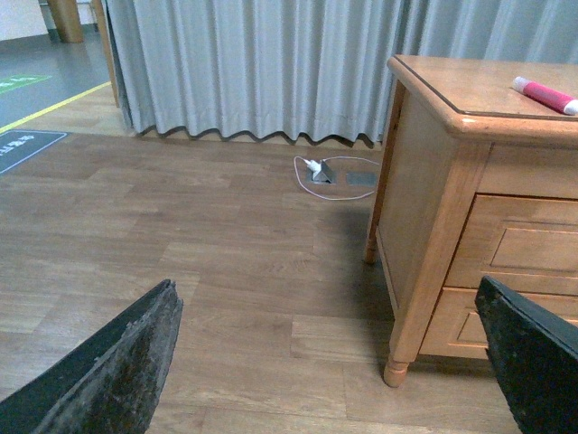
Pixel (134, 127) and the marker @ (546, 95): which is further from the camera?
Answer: pixel (134, 127)
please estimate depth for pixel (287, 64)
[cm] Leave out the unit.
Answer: 152.0
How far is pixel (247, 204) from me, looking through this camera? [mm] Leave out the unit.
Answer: 1238
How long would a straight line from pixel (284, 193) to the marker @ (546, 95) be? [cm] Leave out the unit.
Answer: 96.3
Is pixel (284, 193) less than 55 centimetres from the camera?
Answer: no
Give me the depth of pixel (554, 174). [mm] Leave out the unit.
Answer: 409
